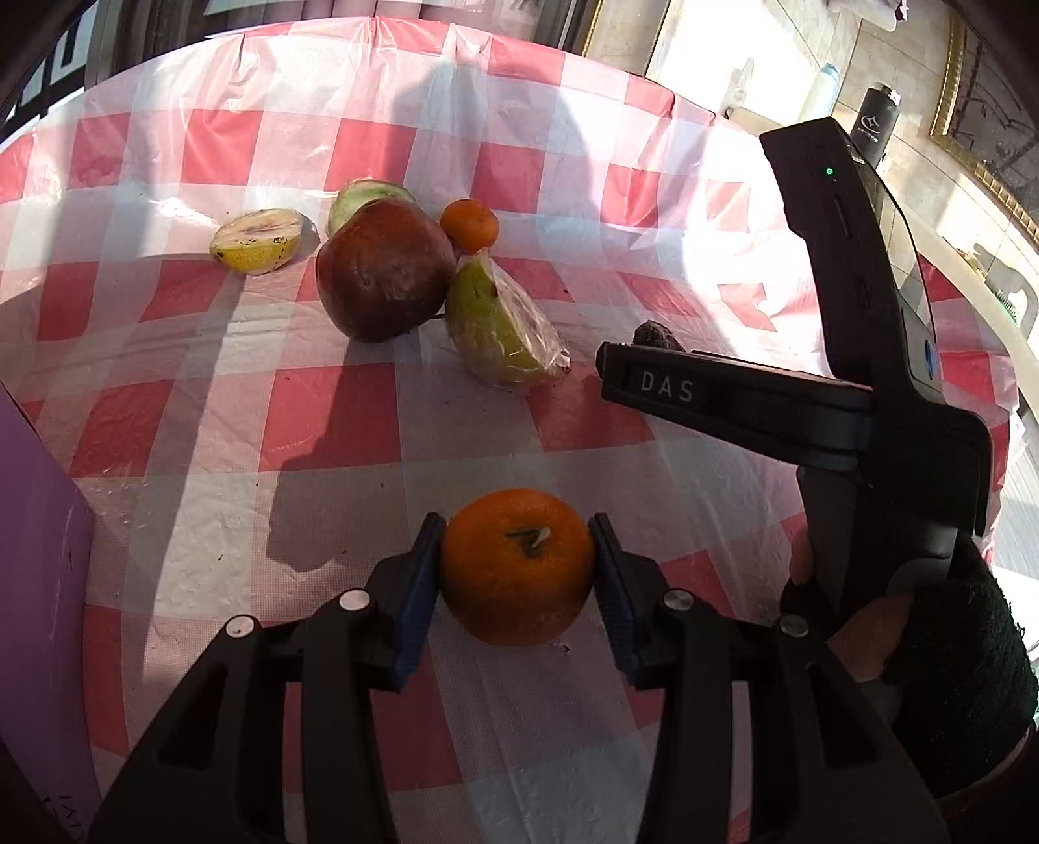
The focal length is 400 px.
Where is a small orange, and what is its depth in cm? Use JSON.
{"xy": [517, 558], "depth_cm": 9.0}
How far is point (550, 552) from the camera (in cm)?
9.2
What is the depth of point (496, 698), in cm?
9.8
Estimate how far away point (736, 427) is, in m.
0.087
